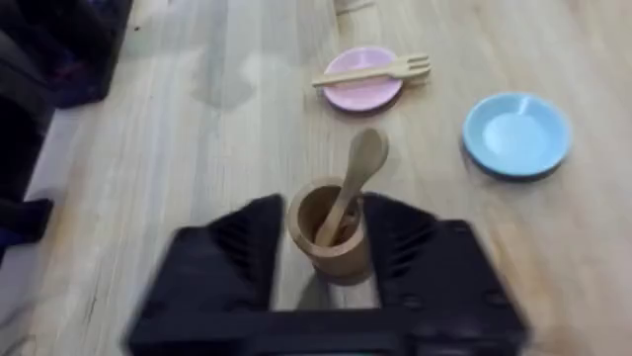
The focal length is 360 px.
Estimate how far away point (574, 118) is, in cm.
30.0
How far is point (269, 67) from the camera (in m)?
0.402
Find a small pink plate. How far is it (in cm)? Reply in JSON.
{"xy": [362, 95], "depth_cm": 34.8}
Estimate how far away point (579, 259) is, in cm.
25.4
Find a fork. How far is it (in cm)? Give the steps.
Position in the image: (409, 67)
Opposite edges: (313, 85), (429, 62)
Size in the image = sqrt((429 - 313)**2 + (85 - 62)**2) = 118 px
True size ~ 11.1 cm
Depth = focal length * true size / size in the image = 360 * 11.1 / 118 = 33.9 cm
